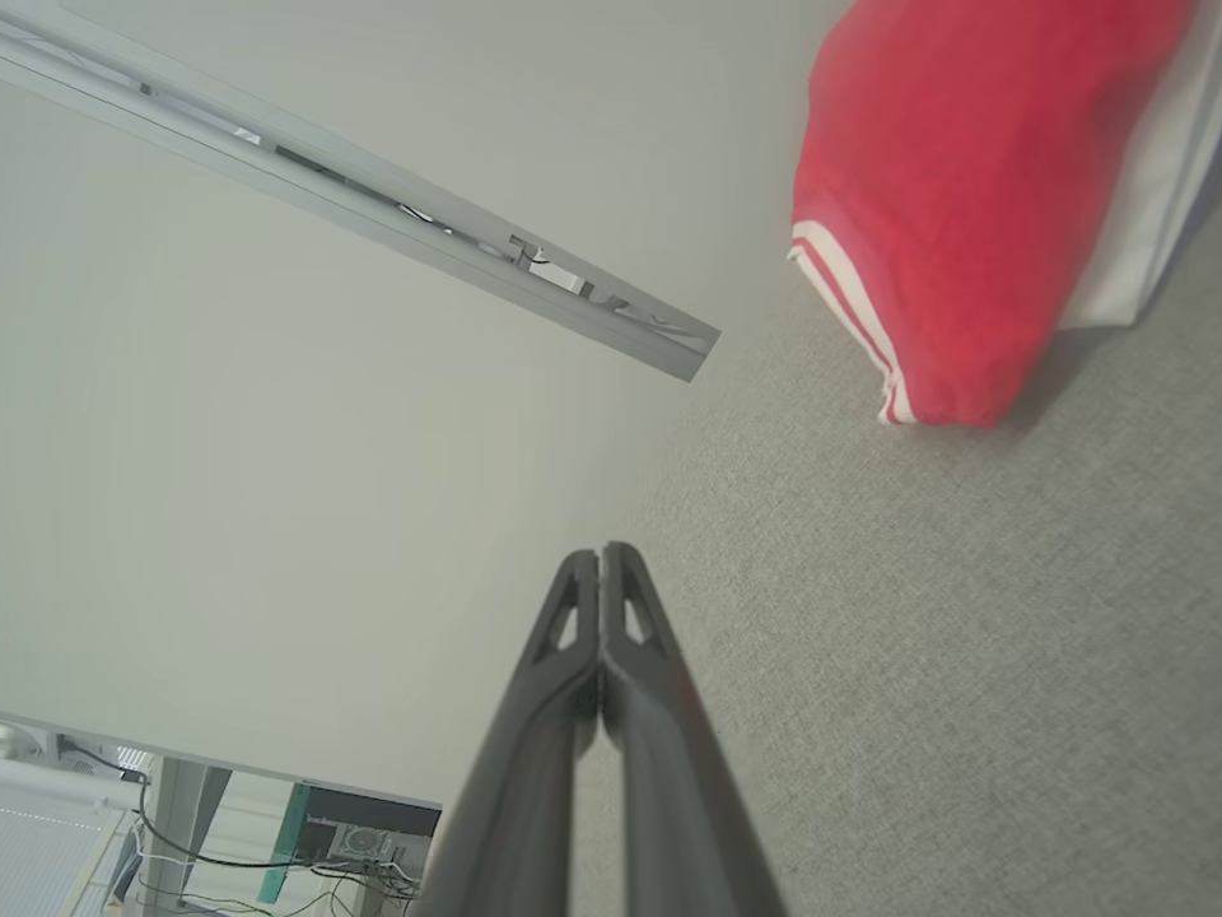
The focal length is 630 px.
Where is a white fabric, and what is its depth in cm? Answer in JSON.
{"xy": [1170, 148], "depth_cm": 14.9}
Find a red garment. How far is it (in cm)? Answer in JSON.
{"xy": [978, 97], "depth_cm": 17.6}
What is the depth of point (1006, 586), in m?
0.162
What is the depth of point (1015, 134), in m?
0.165
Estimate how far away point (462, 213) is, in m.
0.648
